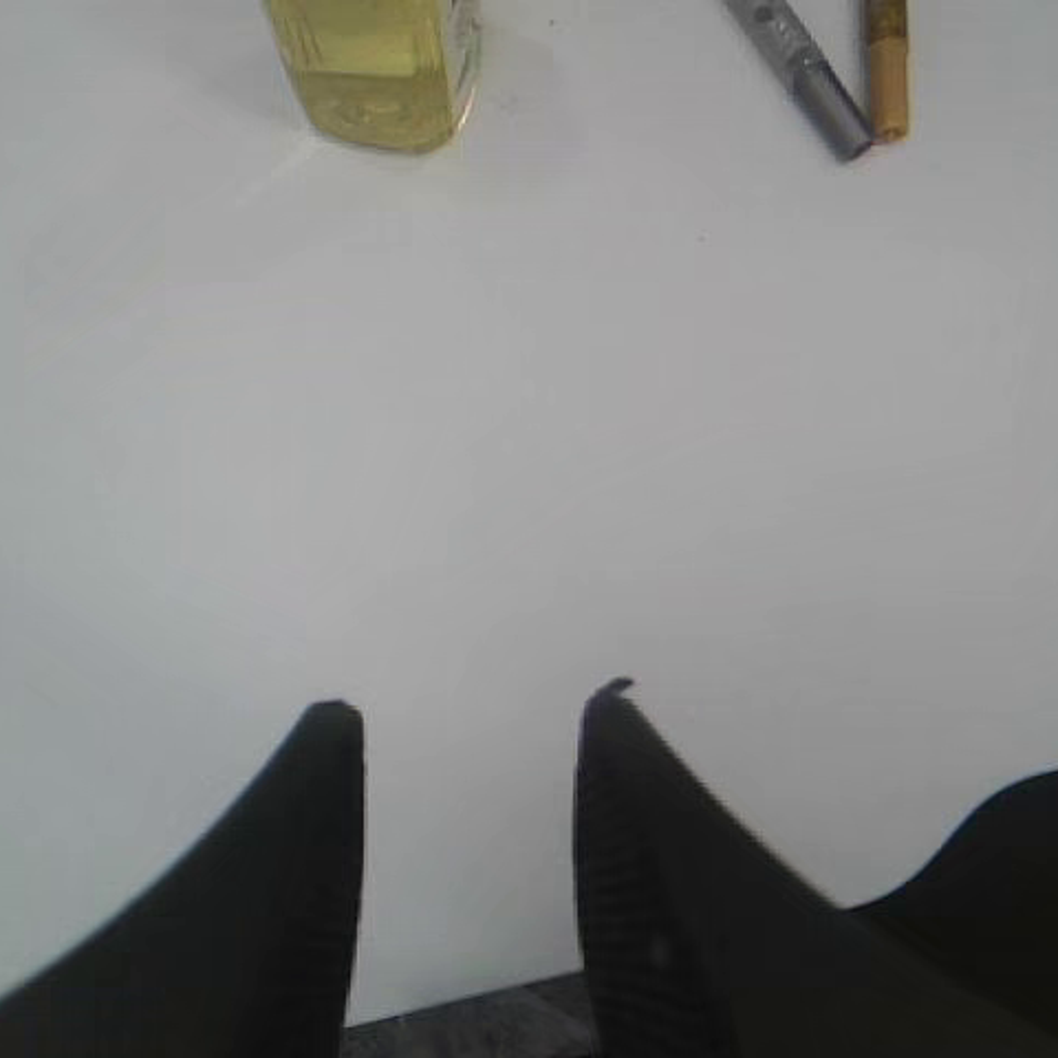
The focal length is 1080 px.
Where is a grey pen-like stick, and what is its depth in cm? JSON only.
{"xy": [823, 98], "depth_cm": 37.4}
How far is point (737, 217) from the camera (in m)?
0.378
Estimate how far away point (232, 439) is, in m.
0.375
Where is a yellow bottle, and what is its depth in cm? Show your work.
Location: (382, 71)
Opposite edges: (292, 76), (474, 76)
Span in pixels = 474 - 292 = 182 px
Actual span ≈ 6.3 cm
Distance from the camera = focal length · actual span / span in pixels = 1080 · 6.3 / 182 = 37.4 cm
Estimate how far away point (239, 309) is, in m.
0.383
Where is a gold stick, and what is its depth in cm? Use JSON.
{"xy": [880, 100], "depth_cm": 37.5}
